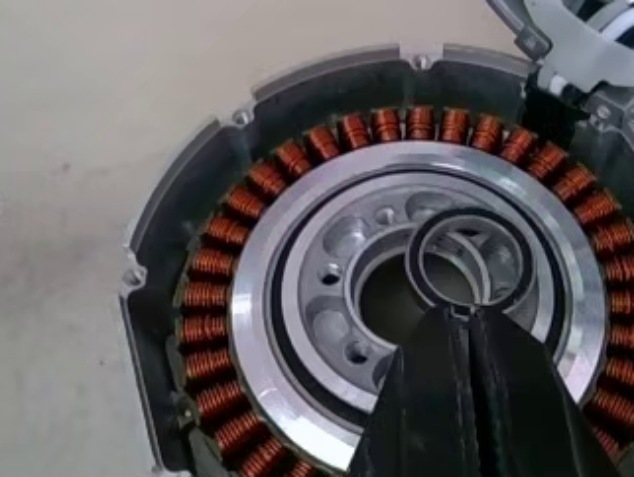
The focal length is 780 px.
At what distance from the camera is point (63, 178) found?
0.146m

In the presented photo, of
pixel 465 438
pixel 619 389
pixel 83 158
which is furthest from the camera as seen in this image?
pixel 83 158

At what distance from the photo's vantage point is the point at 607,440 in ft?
0.314

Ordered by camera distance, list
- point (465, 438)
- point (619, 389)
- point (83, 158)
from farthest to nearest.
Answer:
point (83, 158)
point (619, 389)
point (465, 438)

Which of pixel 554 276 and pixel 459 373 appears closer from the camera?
pixel 459 373

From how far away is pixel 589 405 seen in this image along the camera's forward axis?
0.099m

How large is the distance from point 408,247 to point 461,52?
0.109ft

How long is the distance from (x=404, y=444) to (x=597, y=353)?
1.71 inches

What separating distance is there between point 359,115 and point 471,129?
18mm

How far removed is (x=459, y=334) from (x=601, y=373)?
27 millimetres

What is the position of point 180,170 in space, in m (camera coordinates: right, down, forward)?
(-0.020, -0.010, 0.116)

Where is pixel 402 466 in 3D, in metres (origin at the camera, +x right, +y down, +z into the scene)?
(0.008, 0.020, 0.067)

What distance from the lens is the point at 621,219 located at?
11.0 cm

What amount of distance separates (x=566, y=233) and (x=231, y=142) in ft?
0.173

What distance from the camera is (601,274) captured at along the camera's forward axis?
106mm

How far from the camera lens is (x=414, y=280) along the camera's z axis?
10.7cm

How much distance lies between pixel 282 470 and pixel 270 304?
0.022 m

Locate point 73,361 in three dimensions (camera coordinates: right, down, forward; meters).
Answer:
(-0.039, 0.020, 0.129)

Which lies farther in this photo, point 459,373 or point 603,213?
point 603,213

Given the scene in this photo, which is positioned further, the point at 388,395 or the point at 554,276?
the point at 554,276

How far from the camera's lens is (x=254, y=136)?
0.404 ft

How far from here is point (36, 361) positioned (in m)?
0.130

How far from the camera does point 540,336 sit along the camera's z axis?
0.100 metres
